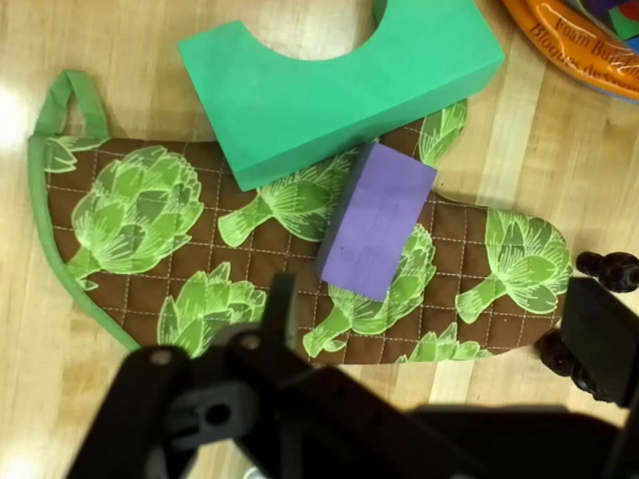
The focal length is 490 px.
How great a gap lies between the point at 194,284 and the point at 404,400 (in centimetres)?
16.6

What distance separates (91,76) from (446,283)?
239 mm

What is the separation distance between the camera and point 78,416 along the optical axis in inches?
12.24

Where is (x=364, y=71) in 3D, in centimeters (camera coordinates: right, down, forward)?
(2.3, -8.7, 25.1)

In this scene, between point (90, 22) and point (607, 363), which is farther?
point (90, 22)

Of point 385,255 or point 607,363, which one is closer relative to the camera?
point 607,363

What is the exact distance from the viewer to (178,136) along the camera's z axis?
0.29 metres

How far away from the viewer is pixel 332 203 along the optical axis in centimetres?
29.0

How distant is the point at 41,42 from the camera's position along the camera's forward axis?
0.915 feet

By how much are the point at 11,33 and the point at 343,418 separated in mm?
296

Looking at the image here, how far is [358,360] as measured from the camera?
0.983ft

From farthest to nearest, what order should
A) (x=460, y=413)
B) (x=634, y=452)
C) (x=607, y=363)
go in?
1. (x=607, y=363)
2. (x=460, y=413)
3. (x=634, y=452)

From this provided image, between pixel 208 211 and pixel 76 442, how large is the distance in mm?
170

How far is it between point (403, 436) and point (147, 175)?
231mm

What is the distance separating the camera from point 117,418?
9.0 cm

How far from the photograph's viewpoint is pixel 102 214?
27.1 centimetres

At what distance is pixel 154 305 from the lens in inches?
11.24

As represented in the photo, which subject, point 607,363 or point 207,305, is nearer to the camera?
point 607,363

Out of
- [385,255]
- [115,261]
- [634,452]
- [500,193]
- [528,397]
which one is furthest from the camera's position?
[528,397]

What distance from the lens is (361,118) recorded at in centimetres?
25.1

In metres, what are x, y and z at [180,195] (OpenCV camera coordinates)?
(-0.078, -0.024, 0.278)

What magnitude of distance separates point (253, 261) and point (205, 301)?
0.04 meters

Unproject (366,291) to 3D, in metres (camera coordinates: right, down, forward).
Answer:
(0.025, 0.027, 0.259)
